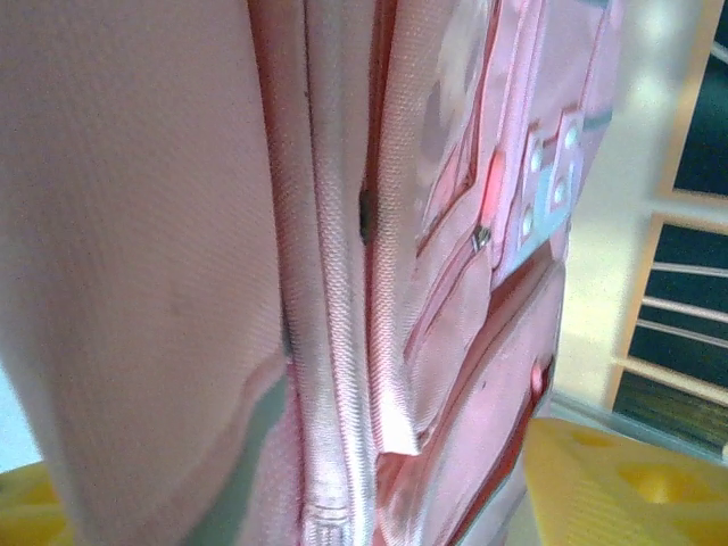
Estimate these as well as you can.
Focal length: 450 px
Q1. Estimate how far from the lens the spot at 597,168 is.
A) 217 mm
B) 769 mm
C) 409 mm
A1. C) 409 mm

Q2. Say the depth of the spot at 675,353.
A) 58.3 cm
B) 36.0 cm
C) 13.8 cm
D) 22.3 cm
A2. A) 58.3 cm

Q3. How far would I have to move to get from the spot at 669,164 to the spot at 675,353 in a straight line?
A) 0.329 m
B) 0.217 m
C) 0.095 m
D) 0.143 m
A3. A) 0.329 m

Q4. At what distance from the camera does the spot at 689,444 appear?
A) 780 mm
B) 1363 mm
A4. A) 780 mm

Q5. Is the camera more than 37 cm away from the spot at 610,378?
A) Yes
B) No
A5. A) Yes

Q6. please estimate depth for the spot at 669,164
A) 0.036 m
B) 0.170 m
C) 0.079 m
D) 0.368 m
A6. D) 0.368 m

